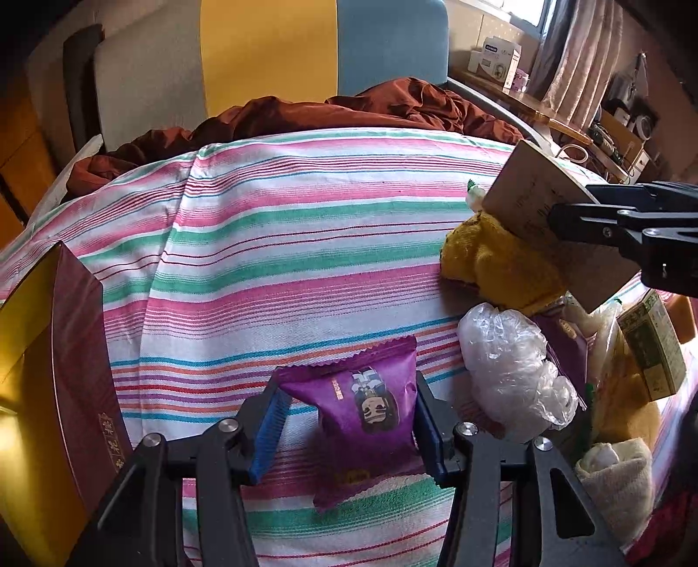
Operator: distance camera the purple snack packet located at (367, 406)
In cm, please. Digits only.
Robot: 8.5
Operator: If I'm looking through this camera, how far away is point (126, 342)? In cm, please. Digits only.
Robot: 12.0
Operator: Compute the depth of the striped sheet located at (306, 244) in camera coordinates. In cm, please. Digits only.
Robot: 16.5
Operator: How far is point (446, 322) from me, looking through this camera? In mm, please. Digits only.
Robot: 145
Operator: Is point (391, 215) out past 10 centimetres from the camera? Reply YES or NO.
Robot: YES
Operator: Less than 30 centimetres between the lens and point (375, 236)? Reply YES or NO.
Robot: YES
